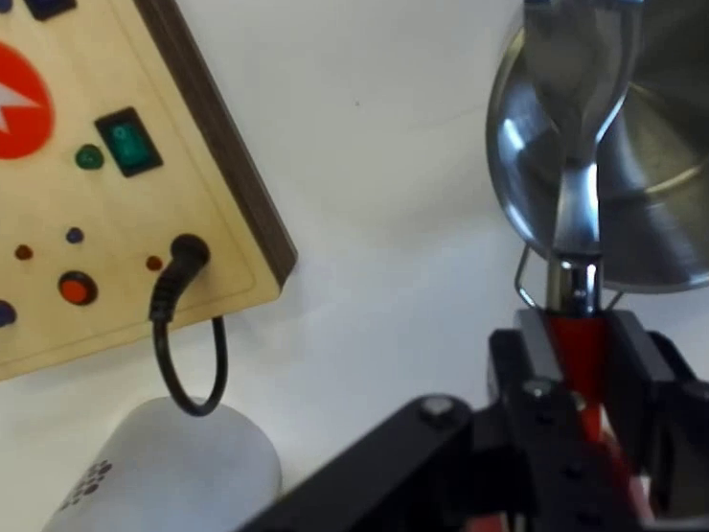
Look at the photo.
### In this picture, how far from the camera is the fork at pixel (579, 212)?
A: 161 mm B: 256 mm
A

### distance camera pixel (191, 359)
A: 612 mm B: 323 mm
B

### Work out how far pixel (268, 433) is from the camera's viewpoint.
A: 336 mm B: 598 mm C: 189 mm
A

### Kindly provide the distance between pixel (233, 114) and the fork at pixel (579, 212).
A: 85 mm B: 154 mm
B

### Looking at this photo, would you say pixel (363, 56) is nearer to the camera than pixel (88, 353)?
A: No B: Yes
B

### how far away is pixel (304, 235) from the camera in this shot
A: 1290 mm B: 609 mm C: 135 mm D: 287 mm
D

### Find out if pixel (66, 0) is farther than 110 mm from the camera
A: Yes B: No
A

